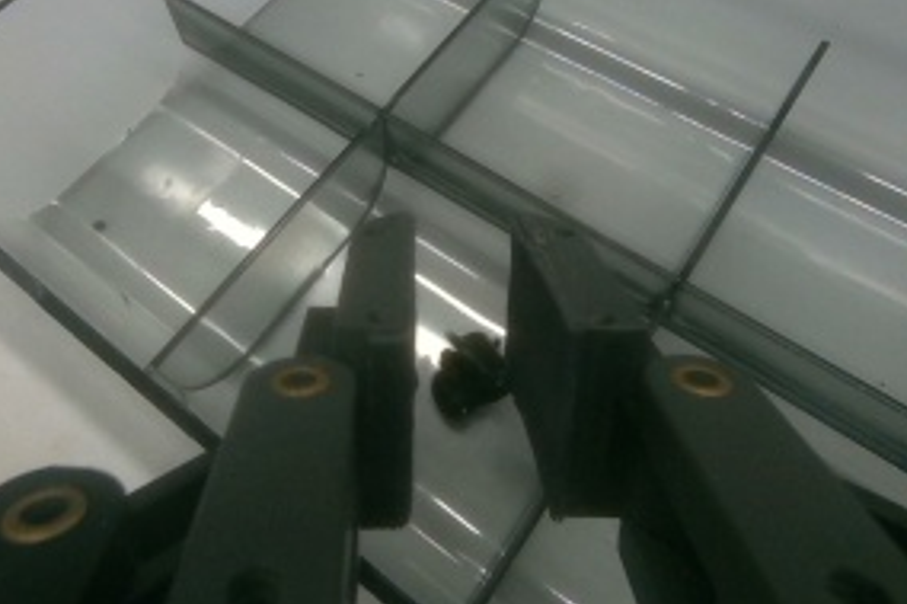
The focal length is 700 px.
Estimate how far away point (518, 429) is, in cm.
12.4
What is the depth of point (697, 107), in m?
0.15
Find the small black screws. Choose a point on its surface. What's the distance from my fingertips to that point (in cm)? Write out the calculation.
Where the fingertips would meet: at (456, 263), depth ≈ 11.2 cm
Small black screws: at (467, 372), depth ≈ 12.4 cm
Ahead = object depth - fingertip depth = 12.4 - 11.2 = 1.2 cm
Right of the fingertips ≈ 0.3 cm
Down from the fingertips ≈ 2.0 cm
Distance = √(ahead² + right² + down²) = √(1.2² + 0.3² + 2.0²) = 2.4 cm
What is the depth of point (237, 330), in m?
0.12
